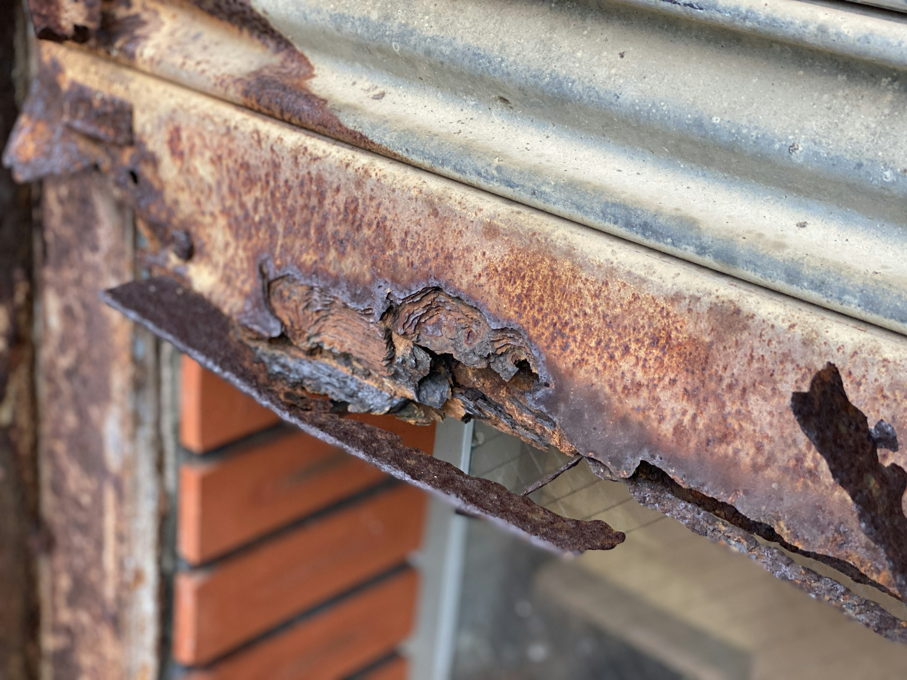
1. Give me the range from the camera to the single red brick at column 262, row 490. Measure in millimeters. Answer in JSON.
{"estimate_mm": 792}
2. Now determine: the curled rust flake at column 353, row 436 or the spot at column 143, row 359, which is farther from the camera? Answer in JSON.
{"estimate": "spot at column 143, row 359"}
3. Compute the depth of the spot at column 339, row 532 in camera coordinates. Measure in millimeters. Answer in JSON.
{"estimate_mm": 895}
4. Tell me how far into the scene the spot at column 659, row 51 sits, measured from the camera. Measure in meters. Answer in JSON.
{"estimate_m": 0.438}
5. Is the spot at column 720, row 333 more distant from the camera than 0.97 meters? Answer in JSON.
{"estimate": false}
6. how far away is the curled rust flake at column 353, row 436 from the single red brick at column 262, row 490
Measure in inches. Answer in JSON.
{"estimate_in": 12.7}
